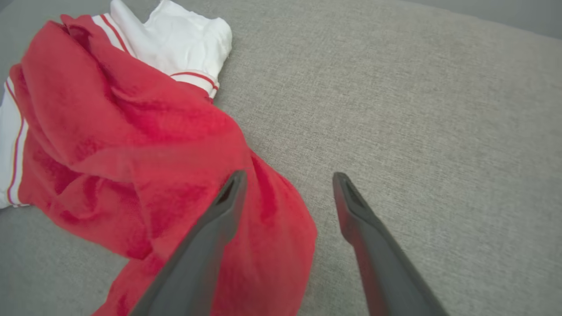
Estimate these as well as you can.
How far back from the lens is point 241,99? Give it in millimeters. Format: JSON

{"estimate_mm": 186}

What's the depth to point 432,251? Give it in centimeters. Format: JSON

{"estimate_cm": 13}

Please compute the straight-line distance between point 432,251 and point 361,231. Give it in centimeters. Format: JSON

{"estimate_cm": 10}

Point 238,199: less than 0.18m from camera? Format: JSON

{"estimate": true}

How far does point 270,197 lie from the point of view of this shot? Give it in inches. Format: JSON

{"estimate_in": 5}

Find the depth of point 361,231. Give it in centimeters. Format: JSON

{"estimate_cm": 7}

